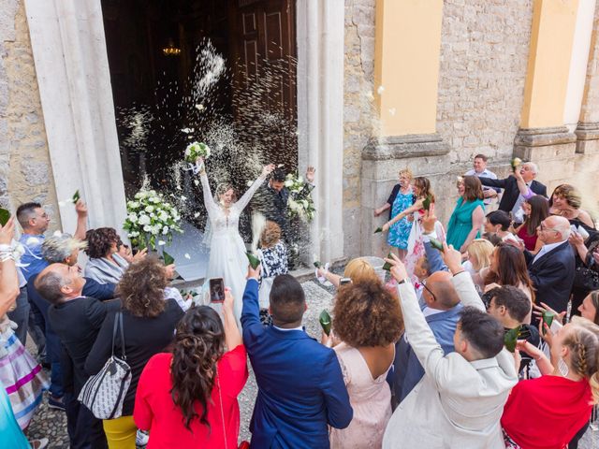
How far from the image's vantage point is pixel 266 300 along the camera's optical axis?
164 inches

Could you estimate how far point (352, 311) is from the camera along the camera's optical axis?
225cm

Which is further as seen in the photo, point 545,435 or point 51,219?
point 51,219

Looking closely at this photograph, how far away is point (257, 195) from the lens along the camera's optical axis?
6.89 m

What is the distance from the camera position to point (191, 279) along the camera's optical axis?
6.06 m

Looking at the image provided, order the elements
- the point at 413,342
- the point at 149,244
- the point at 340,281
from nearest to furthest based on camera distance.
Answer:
the point at 413,342 < the point at 340,281 < the point at 149,244

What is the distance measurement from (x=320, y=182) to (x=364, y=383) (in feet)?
14.4

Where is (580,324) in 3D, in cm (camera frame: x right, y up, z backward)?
(145, -51, -218)

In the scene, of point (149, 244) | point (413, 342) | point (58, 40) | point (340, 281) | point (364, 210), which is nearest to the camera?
point (413, 342)

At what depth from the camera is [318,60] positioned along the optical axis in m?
5.91

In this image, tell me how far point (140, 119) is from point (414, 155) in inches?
386

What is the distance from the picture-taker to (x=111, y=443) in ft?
8.58

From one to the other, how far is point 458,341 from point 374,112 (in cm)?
503

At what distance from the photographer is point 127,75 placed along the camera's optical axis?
11.9 m

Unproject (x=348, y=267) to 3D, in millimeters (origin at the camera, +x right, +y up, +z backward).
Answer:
(367, -325, -3150)

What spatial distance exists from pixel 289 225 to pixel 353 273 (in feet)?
11.1

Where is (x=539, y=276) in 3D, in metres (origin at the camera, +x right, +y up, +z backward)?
(2.05, -0.44, -3.61)

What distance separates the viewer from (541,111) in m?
8.69

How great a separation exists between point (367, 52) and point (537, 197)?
3.26 metres

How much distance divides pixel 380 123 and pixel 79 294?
5093 millimetres

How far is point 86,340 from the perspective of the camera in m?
2.53

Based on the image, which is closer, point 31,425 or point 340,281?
point 340,281

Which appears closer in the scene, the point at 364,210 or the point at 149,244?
the point at 149,244
